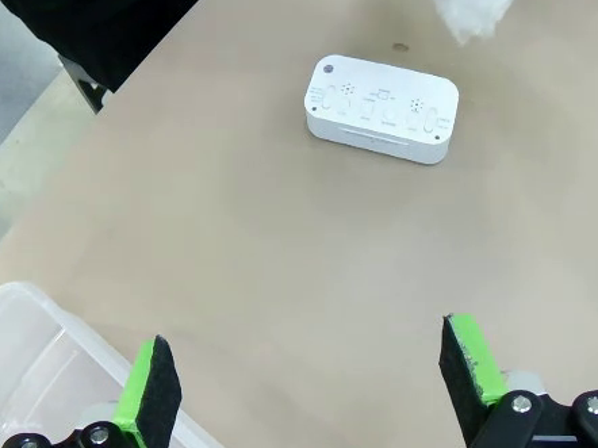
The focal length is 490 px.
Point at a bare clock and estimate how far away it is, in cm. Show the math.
Position in the image: (380, 108)
Endpoints: (307, 90), (453, 126)
Span in pixels = sqrt((453 - 307)**2 + (126 - 90)**2) = 150 px
Real span ~ 13.6 cm
Distance = focal length * real span / span in pixels = 490 * 13.6 / 150 = 44.4 cm
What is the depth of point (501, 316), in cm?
39.6
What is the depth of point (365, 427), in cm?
38.5
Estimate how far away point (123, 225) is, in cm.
47.8
